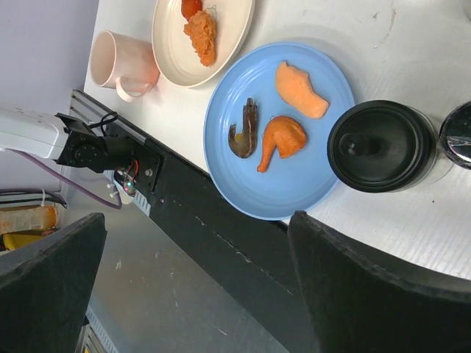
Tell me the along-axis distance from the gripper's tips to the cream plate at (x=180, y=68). 36.9 centimeters
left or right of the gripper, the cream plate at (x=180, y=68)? left
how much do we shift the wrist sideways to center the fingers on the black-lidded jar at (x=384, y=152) right by 11.9 centimeters
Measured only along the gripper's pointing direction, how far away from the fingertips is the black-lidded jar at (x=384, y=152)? 6.0 centimeters
